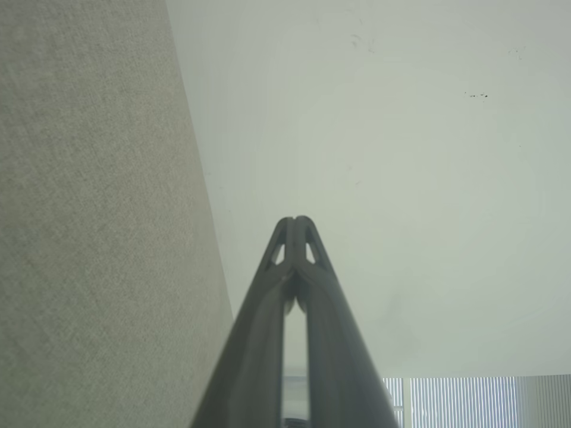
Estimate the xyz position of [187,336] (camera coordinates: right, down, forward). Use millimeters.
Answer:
(-111, 138, 338)

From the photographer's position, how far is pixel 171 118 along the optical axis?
29.2 centimetres

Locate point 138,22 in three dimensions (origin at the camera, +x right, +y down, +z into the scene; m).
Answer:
(-0.120, -0.155, 0.232)

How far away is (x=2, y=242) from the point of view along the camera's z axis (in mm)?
138

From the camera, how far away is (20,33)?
5.42 inches

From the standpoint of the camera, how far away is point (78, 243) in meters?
0.18

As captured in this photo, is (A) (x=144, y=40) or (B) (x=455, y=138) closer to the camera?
(A) (x=144, y=40)

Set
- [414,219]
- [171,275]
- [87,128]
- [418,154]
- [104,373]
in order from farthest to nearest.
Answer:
[414,219]
[418,154]
[171,275]
[104,373]
[87,128]

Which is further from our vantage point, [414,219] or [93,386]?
[414,219]

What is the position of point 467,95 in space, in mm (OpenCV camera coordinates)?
(300, -196, 447)

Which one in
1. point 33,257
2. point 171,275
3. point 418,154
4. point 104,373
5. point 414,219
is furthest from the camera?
point 414,219

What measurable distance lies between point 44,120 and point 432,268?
74.6 cm

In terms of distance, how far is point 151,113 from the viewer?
257 millimetres

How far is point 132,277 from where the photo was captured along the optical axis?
23.5cm

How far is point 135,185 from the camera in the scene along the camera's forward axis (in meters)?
0.23

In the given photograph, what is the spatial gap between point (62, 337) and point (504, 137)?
0.63 m

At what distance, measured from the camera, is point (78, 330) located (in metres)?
0.18

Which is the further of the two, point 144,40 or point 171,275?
point 171,275

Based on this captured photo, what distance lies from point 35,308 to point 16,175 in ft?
0.23

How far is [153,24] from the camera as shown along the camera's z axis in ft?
0.85

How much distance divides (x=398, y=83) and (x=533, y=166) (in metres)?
0.31

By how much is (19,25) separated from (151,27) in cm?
13.9

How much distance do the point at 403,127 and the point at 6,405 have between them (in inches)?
21.23
